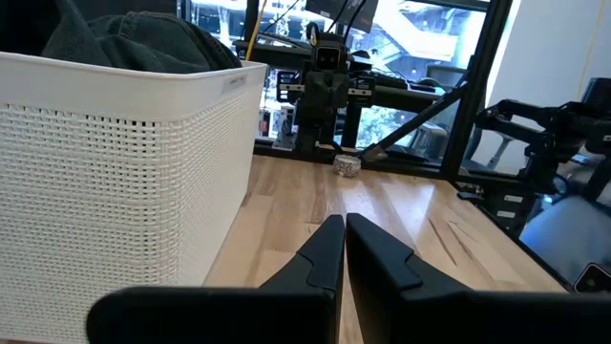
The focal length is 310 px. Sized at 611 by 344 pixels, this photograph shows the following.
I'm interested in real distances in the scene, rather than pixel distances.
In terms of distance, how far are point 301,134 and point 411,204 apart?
1.031 ft

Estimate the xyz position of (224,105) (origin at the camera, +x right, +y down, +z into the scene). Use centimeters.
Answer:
(-7.4, -6.2, 27.5)

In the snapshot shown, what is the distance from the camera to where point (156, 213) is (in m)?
0.20

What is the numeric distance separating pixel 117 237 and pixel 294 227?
30.4 centimetres

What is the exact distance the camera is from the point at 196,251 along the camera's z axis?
0.27m

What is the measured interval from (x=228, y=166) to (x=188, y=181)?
0.446 ft

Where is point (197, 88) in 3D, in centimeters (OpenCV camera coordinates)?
(-7.1, -5.5, 19.6)

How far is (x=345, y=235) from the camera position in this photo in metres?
0.09

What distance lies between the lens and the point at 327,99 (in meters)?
0.55

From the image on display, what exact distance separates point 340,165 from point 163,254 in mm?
577

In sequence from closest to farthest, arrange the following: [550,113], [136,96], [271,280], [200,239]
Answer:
1. [271,280]
2. [136,96]
3. [200,239]
4. [550,113]

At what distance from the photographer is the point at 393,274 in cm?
6.2

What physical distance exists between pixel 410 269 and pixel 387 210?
1.821 ft

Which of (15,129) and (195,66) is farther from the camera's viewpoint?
(195,66)

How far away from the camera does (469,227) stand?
58.0 centimetres

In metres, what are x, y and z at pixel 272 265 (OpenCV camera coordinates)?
(-0.045, 0.113, 0.389)

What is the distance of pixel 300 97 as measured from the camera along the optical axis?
0.60m

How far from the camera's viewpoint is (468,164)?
978mm

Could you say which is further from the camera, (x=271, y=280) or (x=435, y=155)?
(x=435, y=155)

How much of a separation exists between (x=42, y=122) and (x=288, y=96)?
455mm

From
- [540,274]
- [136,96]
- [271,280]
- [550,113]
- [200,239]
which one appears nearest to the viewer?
[271,280]

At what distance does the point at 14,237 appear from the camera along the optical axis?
0.662 feet

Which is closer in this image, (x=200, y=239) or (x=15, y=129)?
(x=15, y=129)
